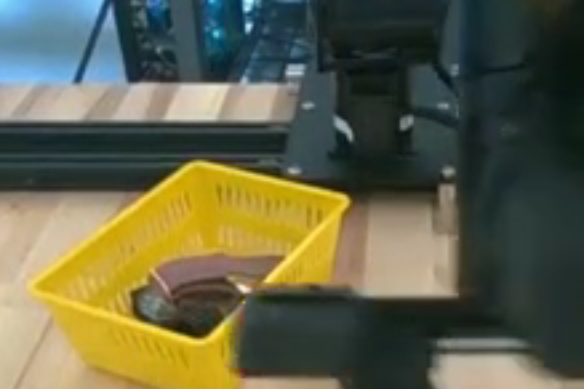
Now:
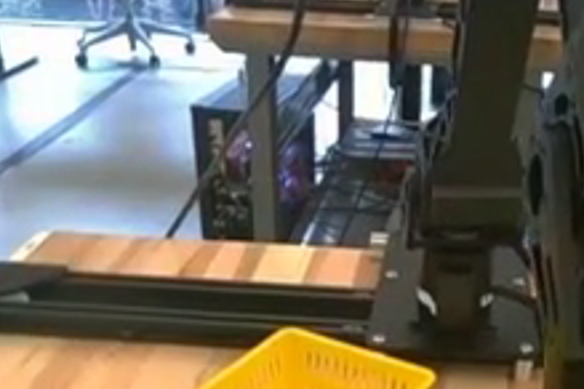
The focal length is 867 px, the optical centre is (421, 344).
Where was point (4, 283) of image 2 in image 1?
out of view
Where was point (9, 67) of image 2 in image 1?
out of view
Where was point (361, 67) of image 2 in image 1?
out of view
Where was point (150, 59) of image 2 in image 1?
out of view
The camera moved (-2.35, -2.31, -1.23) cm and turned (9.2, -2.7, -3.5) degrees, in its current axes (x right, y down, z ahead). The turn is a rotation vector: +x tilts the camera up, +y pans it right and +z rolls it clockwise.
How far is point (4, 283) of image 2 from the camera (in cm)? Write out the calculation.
Same point in image 1: out of view, so can't triangulate
Depth ≈ 69.0 cm
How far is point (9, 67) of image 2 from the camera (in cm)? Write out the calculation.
Same point in image 1: out of view, so can't triangulate
Depth ≈ 439.6 cm
